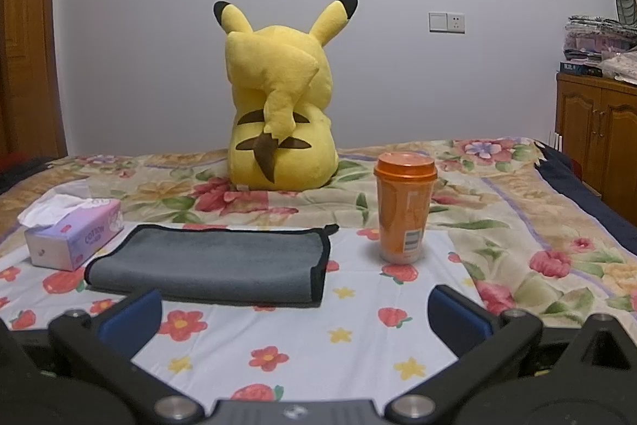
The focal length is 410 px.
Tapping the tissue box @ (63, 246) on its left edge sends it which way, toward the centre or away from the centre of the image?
toward the centre
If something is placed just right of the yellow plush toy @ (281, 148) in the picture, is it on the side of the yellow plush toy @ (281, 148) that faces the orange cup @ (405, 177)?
yes
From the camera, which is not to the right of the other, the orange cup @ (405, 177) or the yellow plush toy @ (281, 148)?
the yellow plush toy
